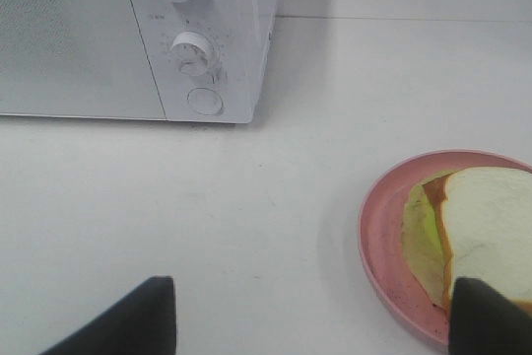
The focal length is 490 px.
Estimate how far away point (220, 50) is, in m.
0.461
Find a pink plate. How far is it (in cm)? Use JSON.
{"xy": [395, 283], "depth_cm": 41.5}
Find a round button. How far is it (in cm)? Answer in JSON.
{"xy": [204, 101], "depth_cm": 50.9}
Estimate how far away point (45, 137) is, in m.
0.539
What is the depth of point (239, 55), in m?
0.465
